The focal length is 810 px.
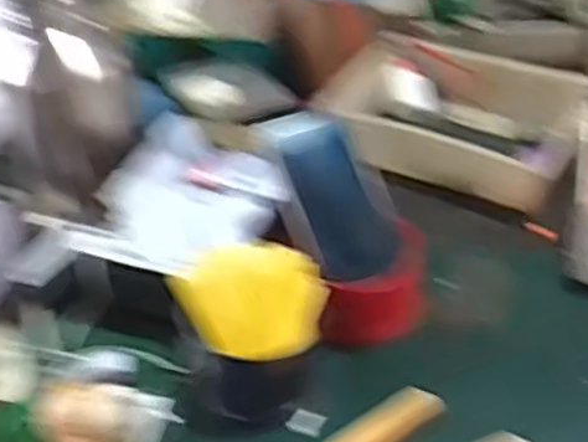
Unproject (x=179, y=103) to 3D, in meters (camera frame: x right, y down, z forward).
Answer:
(-0.122, -0.124, 0.897)

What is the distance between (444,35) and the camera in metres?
1.03

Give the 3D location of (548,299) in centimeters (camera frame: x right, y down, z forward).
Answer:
(21.9, 6.8, 67.6)

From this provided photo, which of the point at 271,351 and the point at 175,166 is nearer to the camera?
the point at 271,351

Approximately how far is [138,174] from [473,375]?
36.0 centimetres

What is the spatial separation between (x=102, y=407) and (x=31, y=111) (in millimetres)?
327

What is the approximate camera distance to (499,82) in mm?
873

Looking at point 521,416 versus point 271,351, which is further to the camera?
point 521,416

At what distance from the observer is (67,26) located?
762 mm

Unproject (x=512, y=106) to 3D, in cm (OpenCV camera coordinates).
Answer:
(23.8, -12.3, 87.2)

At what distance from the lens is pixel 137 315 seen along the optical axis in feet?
2.37

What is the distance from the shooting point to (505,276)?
705 millimetres

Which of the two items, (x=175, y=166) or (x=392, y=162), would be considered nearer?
(x=175, y=166)

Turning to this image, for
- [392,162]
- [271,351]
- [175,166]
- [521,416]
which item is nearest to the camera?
[271,351]

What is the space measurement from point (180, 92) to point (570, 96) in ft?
1.36

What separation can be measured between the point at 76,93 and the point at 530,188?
17.29 inches

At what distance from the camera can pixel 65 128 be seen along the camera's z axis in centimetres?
79.3

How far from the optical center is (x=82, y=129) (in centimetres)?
80.0

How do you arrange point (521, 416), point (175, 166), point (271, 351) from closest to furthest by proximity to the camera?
point (271, 351)
point (521, 416)
point (175, 166)

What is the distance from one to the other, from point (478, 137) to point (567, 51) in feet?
0.76

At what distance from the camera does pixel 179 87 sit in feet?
2.96

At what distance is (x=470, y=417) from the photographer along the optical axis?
0.72 meters

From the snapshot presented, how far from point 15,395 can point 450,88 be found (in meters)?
0.56
